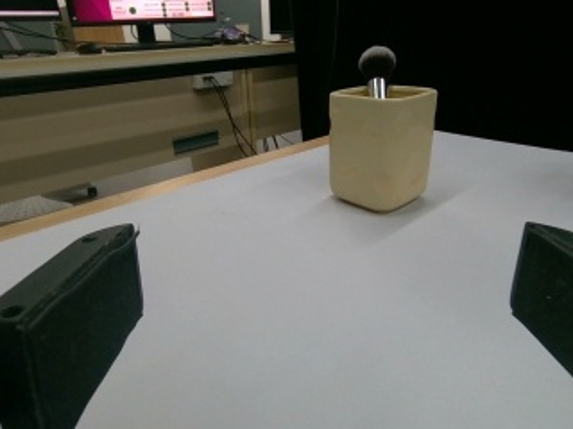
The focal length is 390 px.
Which side of the image has the cup in it, left or right?
A) left
B) right
B) right
If a grasp were aimed at the exact centre of this view, on which side of the gripper would the cup be, right or left?
A) left
B) right
B) right
